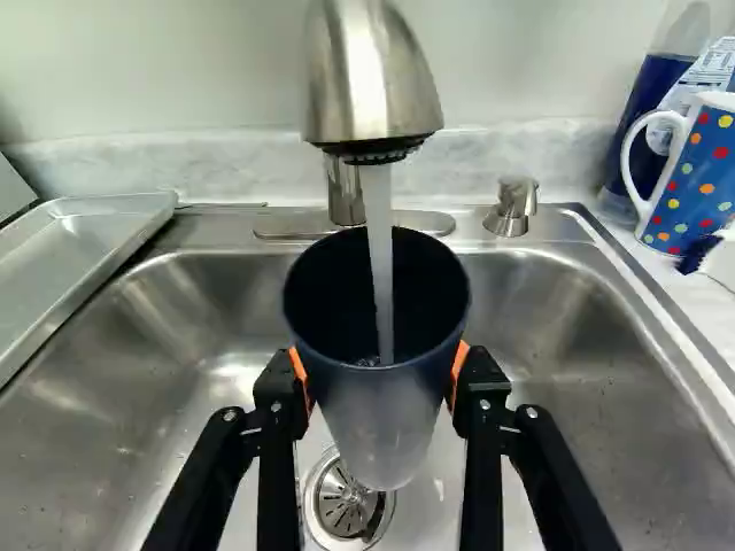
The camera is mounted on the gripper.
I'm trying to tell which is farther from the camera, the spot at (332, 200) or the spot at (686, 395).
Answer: spot at (332, 200)
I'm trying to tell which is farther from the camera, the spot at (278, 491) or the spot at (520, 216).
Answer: spot at (520, 216)
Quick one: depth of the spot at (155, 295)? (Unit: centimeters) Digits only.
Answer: 33.9
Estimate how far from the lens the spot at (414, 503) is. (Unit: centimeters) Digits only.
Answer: 32.5
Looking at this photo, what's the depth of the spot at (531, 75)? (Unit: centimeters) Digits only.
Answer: 32.7
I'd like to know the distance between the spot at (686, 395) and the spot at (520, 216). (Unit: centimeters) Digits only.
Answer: 21.2
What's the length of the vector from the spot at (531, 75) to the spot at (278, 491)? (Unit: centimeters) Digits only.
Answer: 45.8
